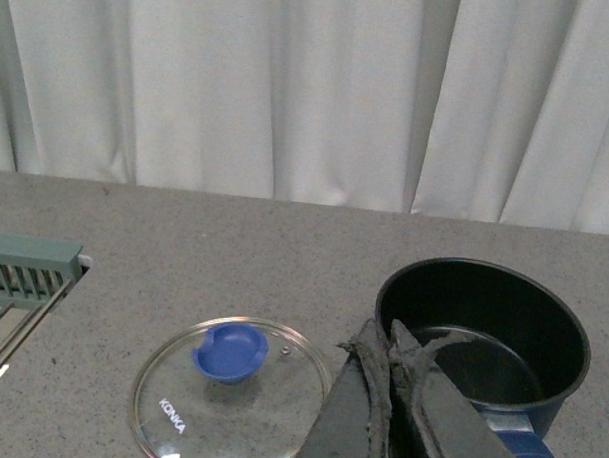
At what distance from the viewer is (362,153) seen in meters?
0.67

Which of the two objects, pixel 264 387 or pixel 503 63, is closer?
pixel 264 387

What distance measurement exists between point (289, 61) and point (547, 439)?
0.50 metres

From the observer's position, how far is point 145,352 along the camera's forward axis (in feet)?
1.55

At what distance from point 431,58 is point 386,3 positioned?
0.283 feet

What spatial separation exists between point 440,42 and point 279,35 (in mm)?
194

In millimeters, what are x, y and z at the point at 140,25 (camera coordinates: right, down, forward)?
(-200, -248, 631)

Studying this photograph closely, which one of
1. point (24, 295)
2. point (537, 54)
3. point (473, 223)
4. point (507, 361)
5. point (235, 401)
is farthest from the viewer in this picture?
point (473, 223)

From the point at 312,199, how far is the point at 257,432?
1.282 ft

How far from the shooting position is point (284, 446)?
387 millimetres

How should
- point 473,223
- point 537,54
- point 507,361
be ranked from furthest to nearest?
point 473,223
point 537,54
point 507,361

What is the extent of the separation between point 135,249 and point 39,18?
0.30 meters

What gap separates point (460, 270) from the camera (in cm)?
46.3

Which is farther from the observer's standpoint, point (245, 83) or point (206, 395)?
point (245, 83)

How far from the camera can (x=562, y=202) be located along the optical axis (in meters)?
0.66

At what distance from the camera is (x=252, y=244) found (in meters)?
0.63

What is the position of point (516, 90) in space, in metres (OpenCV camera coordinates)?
(0.260, -0.170, 0.608)

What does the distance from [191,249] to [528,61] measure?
0.46 m

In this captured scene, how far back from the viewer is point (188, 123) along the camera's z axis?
688mm

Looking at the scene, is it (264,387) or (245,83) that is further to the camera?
(245,83)

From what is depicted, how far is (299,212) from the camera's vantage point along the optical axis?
69.9 centimetres

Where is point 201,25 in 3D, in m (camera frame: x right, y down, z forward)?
(-0.123, -0.242, 0.614)

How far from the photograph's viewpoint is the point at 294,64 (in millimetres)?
636
